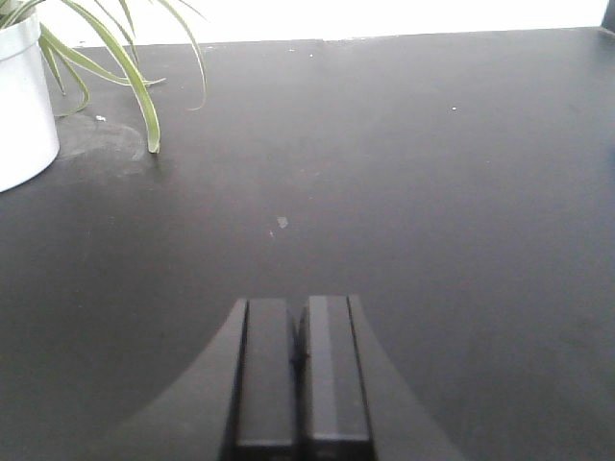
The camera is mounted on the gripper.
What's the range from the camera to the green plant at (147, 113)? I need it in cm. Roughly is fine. Roughly 50 centimeters from the viewpoint.
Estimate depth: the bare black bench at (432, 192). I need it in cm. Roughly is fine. 40 centimeters or so.
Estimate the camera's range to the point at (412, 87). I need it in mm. I'd say 590 millimeters.
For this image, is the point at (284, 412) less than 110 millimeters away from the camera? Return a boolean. true
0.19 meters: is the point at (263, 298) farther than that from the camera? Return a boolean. true
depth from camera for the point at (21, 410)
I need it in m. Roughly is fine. It's roughly 0.25 meters from the lens.
